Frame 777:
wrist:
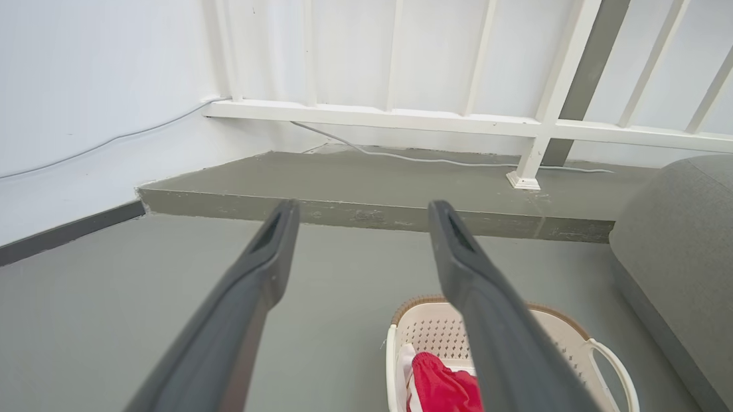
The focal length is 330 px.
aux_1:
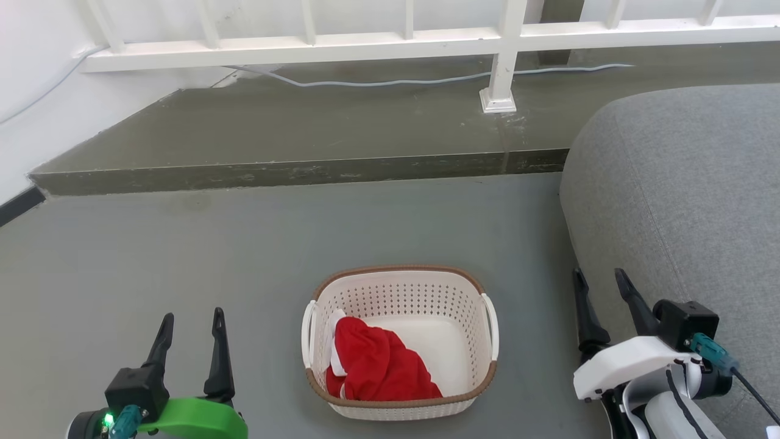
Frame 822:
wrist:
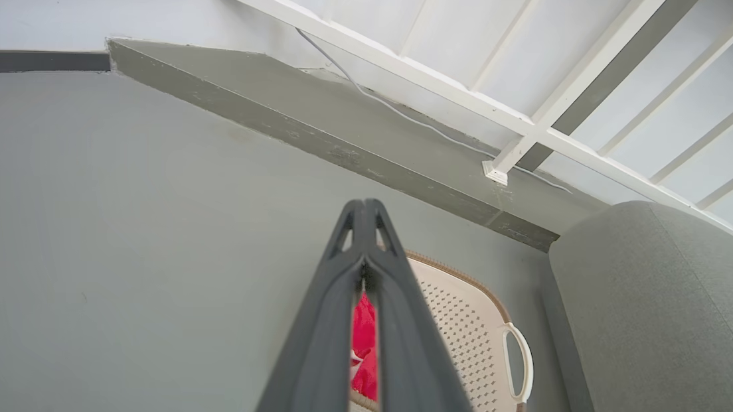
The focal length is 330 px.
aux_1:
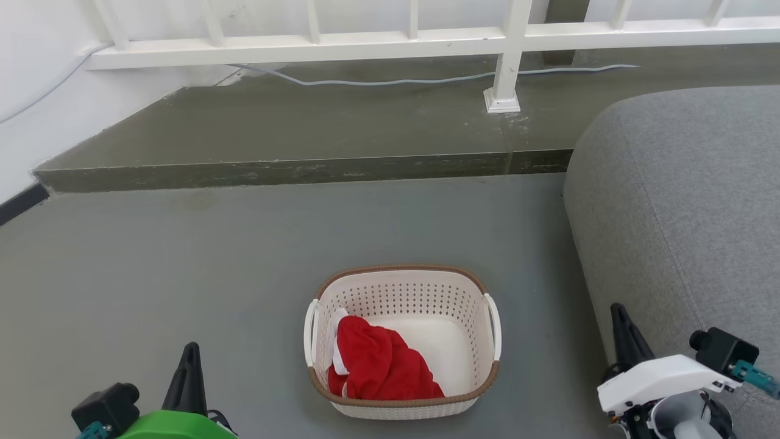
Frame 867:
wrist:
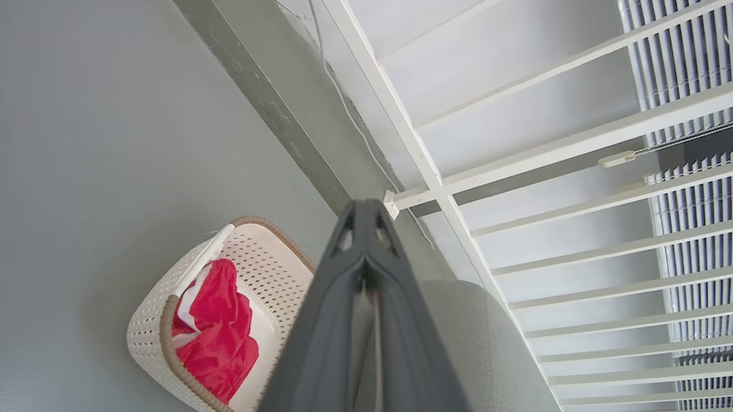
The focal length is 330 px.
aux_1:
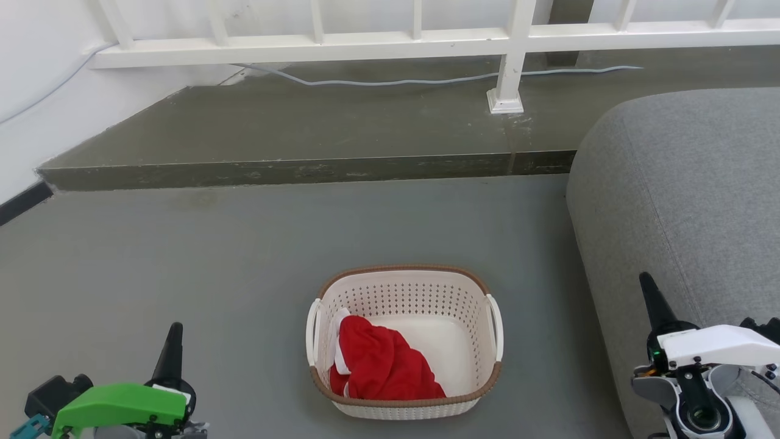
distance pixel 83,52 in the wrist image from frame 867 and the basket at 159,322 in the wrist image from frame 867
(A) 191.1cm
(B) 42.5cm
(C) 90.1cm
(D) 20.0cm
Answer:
(B)
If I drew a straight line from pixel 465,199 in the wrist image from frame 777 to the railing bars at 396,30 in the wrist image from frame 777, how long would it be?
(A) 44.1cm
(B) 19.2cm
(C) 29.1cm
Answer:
(A)
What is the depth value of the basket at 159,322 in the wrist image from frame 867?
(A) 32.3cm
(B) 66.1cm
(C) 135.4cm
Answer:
(A)
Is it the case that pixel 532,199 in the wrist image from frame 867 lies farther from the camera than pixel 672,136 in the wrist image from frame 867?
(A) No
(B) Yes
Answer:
(B)
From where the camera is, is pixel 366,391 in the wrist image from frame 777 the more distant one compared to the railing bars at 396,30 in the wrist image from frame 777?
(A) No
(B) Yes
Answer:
(A)
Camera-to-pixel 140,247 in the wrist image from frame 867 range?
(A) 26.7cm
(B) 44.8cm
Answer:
(B)
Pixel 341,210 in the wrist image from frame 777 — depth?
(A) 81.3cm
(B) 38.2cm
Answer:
(A)
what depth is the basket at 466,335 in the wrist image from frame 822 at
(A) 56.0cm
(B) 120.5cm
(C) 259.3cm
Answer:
(A)
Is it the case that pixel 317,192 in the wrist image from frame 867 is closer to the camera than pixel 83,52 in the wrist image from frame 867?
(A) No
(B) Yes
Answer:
(A)
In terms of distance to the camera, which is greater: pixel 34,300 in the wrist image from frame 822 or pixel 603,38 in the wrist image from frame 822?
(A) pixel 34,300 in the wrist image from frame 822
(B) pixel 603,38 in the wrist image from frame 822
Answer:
(B)
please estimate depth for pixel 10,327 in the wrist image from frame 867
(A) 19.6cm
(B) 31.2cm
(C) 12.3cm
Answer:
(B)
